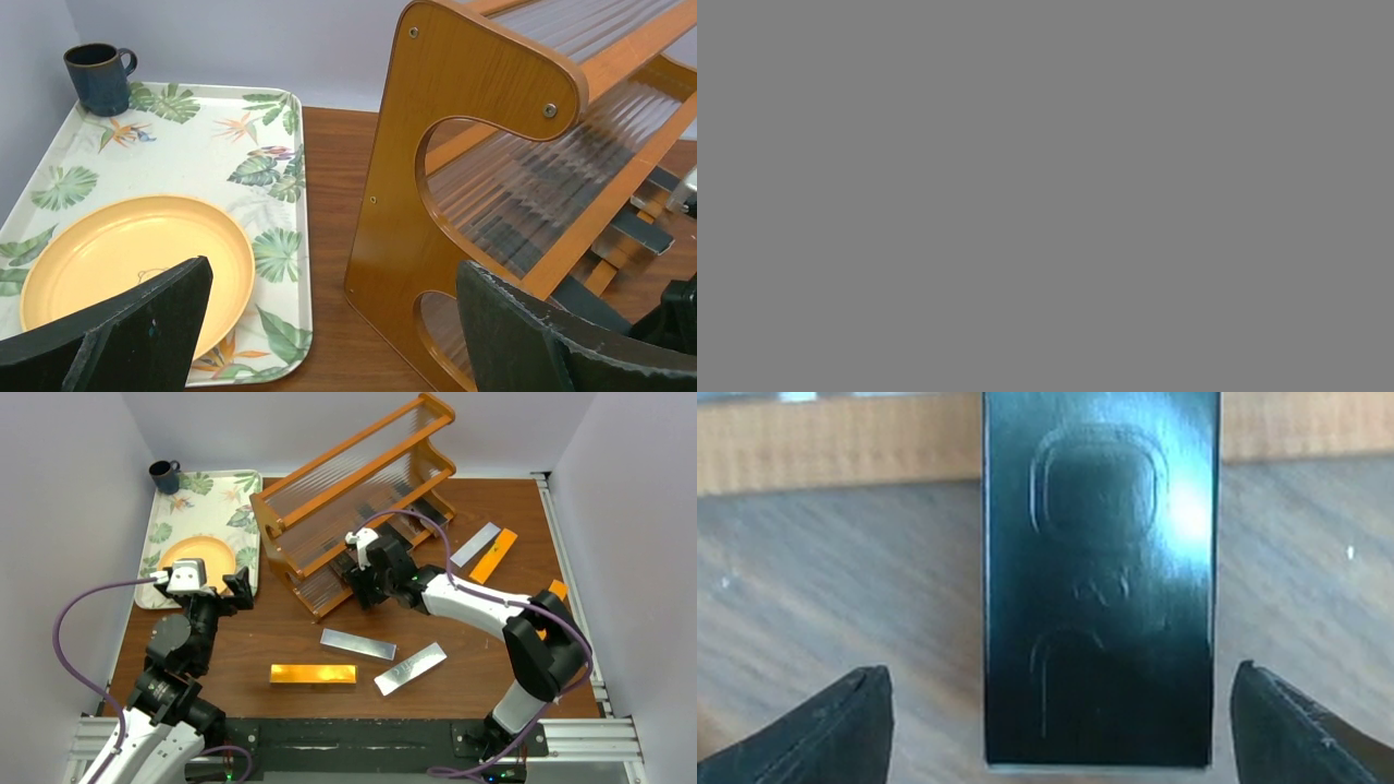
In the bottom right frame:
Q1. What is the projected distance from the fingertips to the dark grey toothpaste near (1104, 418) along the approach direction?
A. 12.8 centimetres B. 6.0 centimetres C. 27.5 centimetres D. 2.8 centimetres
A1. D

